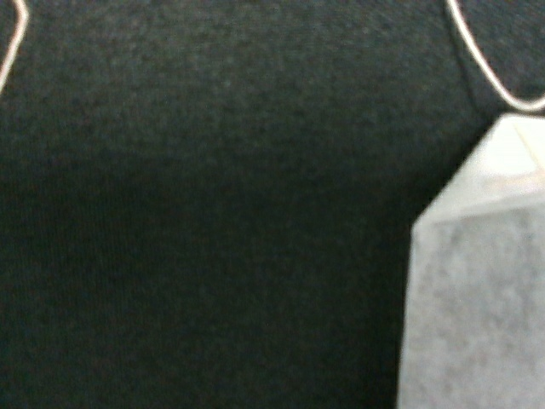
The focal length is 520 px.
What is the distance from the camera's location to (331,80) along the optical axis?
0.070 m

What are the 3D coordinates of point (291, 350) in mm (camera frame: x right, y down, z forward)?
(2, 20, 70)

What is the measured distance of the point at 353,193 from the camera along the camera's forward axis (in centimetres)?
7.0

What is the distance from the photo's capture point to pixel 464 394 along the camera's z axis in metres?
0.063

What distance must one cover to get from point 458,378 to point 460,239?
0.017 metres

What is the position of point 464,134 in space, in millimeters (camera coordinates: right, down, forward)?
(26, -10, 70)

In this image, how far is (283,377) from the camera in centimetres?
7.0

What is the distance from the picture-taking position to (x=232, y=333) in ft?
0.231

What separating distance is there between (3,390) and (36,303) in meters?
0.013

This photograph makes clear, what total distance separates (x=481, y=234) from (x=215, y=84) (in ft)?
0.130

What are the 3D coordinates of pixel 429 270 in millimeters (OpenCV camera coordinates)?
(19, 8, 65)

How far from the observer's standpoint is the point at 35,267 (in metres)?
0.071

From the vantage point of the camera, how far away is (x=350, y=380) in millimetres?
70

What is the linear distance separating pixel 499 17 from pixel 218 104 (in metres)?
0.039

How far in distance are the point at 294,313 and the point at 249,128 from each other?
0.085ft

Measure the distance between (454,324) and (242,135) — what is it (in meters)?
0.036

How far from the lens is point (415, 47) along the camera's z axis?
70 millimetres

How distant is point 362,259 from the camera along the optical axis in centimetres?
7.0
